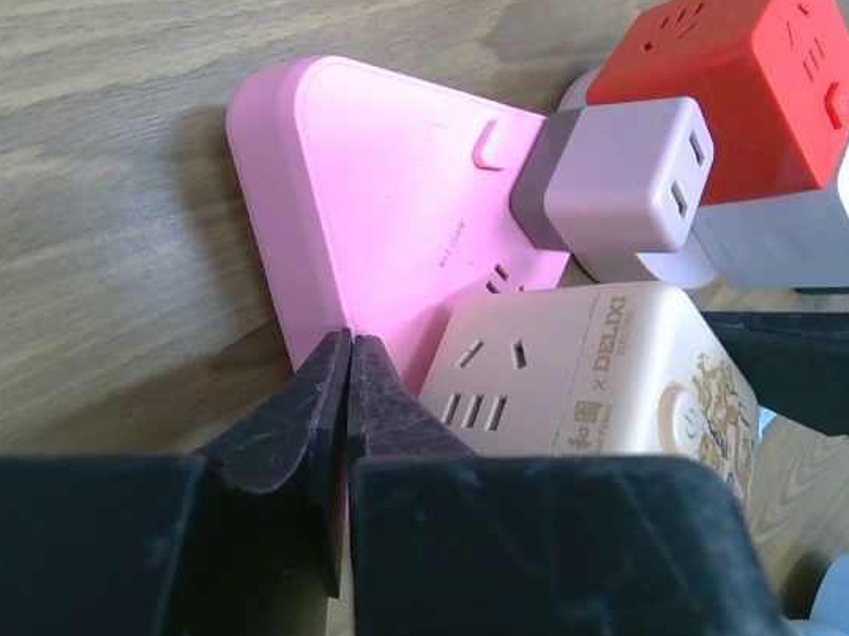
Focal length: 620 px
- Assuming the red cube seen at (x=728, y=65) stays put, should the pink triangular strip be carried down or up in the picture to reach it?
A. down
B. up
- B
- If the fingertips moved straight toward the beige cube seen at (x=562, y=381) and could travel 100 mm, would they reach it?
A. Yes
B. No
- A
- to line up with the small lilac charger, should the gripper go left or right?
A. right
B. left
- A
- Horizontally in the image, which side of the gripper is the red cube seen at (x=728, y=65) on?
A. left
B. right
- B
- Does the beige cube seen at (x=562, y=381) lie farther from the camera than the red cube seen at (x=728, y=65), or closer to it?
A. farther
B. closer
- B
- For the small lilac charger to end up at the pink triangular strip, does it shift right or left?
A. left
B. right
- A
